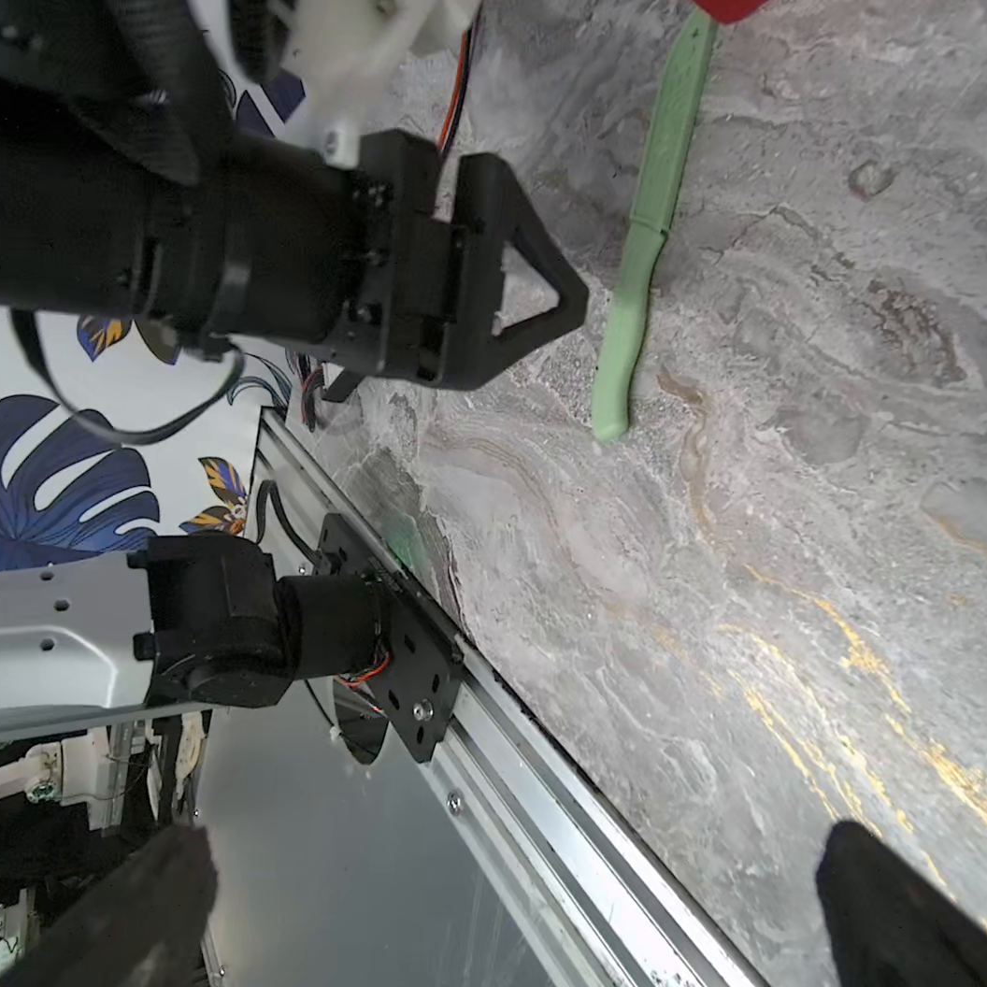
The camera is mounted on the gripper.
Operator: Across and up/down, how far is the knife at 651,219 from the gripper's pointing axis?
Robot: Right by 5.4 cm and up by 7.0 cm.
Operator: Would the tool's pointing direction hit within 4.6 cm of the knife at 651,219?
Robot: No.
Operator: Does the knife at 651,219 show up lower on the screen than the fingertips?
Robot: No.
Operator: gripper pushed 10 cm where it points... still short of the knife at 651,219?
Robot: Yes.
